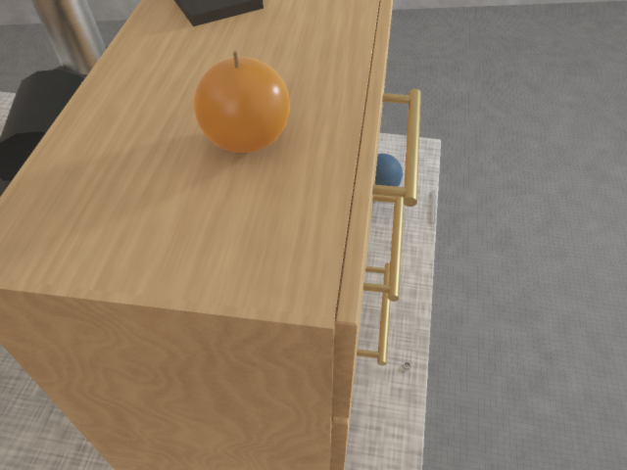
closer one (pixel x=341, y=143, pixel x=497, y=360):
Pixel x=341, y=143
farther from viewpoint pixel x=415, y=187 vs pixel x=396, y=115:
Pixel x=396, y=115
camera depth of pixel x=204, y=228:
32.0 cm
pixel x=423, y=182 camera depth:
92.5 cm
